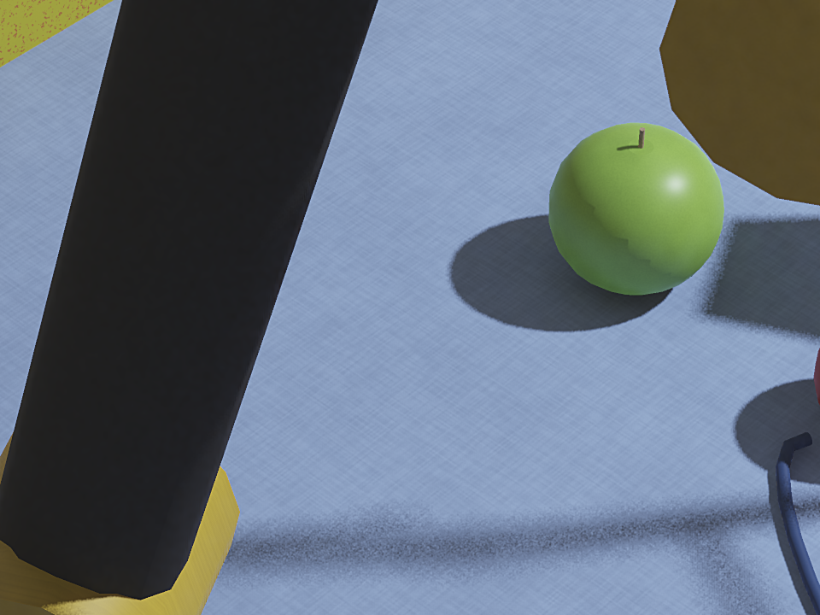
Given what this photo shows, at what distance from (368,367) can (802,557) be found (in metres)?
0.218

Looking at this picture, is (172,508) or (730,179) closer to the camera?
(172,508)

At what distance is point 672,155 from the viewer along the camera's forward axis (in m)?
1.253

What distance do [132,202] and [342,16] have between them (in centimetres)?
9.0

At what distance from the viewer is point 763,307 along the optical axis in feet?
4.219

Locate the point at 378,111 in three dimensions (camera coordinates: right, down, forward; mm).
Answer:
(-16, -98, 1390)

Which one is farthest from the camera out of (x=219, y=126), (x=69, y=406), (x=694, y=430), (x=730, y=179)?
(x=730, y=179)

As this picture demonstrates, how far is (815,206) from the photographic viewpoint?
4.392 ft

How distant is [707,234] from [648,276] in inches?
1.29

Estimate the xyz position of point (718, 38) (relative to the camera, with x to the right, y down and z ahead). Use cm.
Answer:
(7.7, -6.7, 69.5)

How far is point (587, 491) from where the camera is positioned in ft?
3.938

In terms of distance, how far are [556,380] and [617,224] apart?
7.5 centimetres

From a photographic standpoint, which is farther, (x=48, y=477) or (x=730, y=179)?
(x=730, y=179)

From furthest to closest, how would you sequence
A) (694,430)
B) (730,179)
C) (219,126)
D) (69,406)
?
(730,179)
(694,430)
(69,406)
(219,126)

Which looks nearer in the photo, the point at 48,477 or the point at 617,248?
the point at 48,477

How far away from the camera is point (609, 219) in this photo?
124.3 centimetres

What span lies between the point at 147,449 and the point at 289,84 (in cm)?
15.5

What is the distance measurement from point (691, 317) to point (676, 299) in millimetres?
14

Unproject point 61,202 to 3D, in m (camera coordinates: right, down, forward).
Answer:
(-0.168, -0.050, 1.338)

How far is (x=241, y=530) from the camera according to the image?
118.3 cm

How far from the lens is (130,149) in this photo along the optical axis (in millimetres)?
764

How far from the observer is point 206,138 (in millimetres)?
749

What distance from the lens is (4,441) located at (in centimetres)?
122.1
